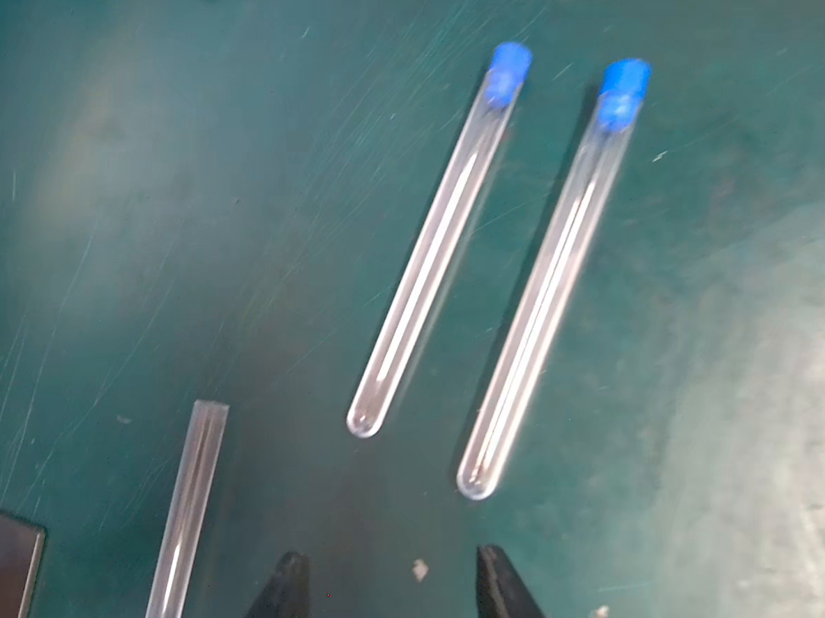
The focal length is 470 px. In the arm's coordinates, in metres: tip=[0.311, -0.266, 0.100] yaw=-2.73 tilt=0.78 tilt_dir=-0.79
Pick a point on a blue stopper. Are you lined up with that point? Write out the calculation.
Blue stopper: pixel (510, 72)
Going straight down, the gripper lands at: (466, 497)
Offset right in the image ≈ 0.026 m
Offset up in the image ≈ 0.155 m
Image right, in the arm's axes = (cos(yaw), sin(yaw)) = (cos(-2.73), sin(-2.73)) = (-0.916, -0.400)
Image up, in the arm's axes = (-sin(yaw), cos(yaw)) = (0.400, -0.916)
Move = offset right × image right + offset up × image up = 0.026 × (-0.916, -0.400) + 0.155 × (0.400, -0.916) = (0.038, -0.152) m
New position = tip + move = (0.311, -0.266) + (0.038, -0.152) = (0.349, -0.418) m
Distance to move = √(0.038² + (-0.152)²) = 0.157 m
Lined up (within 0.02 m)? 0.157 ≥ 0.02, so no
